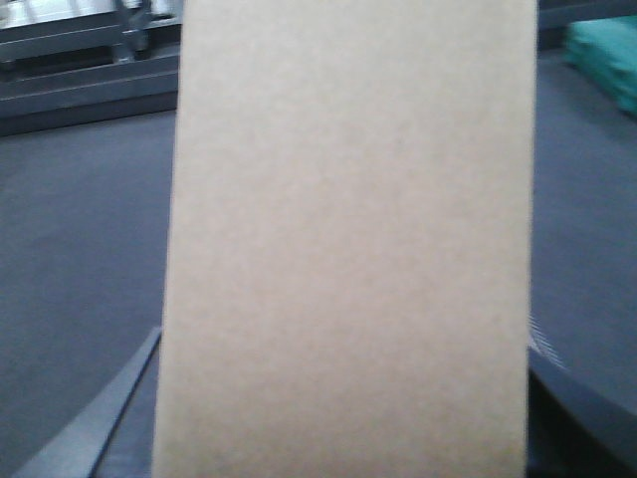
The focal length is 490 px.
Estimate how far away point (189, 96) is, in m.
0.08
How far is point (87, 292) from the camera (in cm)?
62.6
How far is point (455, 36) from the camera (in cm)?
7.5
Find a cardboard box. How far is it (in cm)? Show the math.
Position in the image: (348, 239)
Edge pixels: (169, 234), (530, 243)
Apparent span = √((530 - 169)² + (243 - 234)²) = 361 px
Actual span ≈ 5.5 cm
Distance from the camera = focal length · actual span / apparent span = 490 · 5.5 / 361 = 7.5 cm
